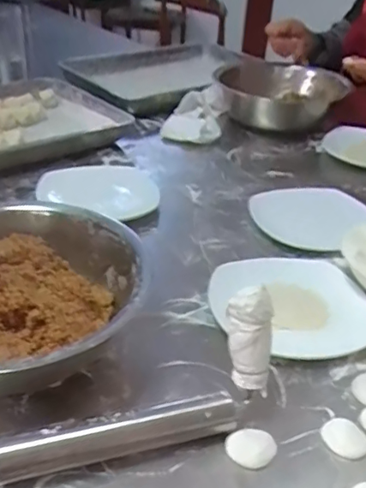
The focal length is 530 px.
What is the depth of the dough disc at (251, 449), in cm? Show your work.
Opposite edges: (224, 448), (277, 448)
Real span ≈ 4.5 cm
Span in the image = 277 - 224 = 53 px
Distance = focal length × real span / span in the image = 530 × 4.5 / 53 = 45.0 cm
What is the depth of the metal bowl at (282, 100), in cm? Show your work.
Opposite edges: (213, 73), (350, 92)
Real span ≈ 28.2 cm
Span in the image = √((350 - 213)² + (92 - 73)²) = 138 px
Distance = focal length × real span / span in the image = 530 × 28.2 / 138 = 108.3 cm
